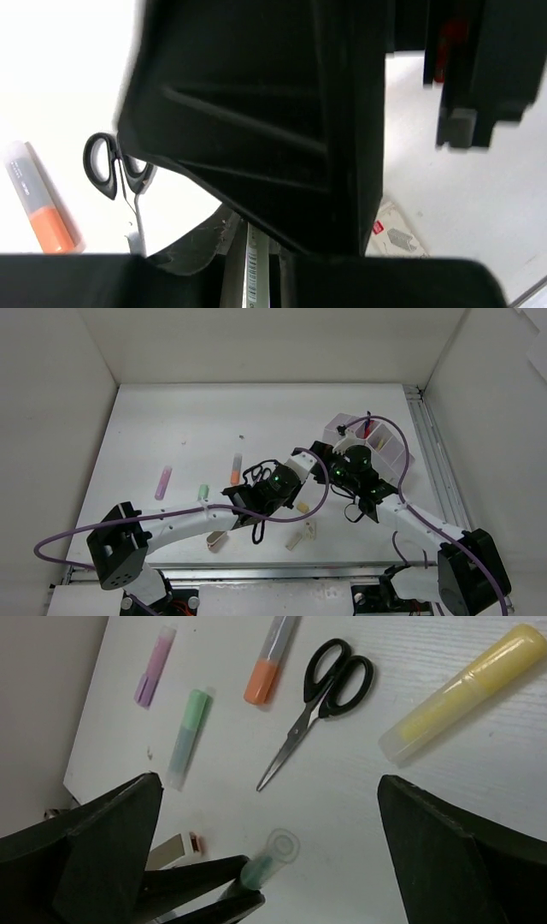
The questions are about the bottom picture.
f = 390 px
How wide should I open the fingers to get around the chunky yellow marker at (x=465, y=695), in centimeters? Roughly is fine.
2
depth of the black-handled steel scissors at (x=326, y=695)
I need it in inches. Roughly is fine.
13
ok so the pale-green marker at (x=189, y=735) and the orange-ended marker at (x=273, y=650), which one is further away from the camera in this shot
pale-green marker
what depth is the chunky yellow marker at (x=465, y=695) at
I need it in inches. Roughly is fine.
10
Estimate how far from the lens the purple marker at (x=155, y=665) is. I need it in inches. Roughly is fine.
21
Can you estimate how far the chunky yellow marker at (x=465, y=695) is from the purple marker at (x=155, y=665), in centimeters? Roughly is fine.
41
